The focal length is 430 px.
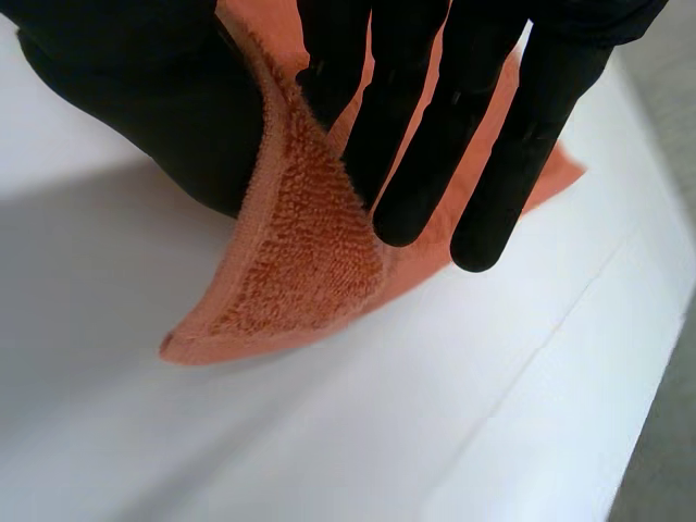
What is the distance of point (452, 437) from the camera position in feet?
0.764

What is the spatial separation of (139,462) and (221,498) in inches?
1.33

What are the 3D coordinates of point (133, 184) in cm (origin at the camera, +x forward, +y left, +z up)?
(16.8, 8.3, 2.9)

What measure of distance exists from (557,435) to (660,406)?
23.38 inches

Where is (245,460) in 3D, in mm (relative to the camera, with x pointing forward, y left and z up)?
(169, 39, -81)

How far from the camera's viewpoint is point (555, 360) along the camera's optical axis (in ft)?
0.997

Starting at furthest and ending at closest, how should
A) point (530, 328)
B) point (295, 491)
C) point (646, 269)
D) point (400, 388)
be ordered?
point (646, 269) → point (530, 328) → point (400, 388) → point (295, 491)

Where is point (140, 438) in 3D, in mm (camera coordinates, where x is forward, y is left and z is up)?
(152, 73, -65)

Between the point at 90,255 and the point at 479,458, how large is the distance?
221 millimetres

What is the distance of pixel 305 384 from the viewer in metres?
0.190

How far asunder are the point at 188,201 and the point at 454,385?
0.171 metres

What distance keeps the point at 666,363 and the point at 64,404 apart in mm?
495

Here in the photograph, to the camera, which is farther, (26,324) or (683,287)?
(683,287)

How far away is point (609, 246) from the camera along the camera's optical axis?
39.9 centimetres

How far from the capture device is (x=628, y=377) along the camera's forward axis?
0.362 meters

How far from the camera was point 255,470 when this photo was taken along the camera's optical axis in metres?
0.170

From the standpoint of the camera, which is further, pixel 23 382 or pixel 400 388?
pixel 400 388

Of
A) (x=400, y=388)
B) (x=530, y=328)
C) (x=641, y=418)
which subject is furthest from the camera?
(x=641, y=418)

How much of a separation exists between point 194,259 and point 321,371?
75 millimetres

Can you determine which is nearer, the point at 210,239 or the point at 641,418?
the point at 210,239

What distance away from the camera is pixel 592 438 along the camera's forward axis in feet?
1.013

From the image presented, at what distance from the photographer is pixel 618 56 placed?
1.845 feet

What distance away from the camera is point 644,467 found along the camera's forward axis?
78.2 cm
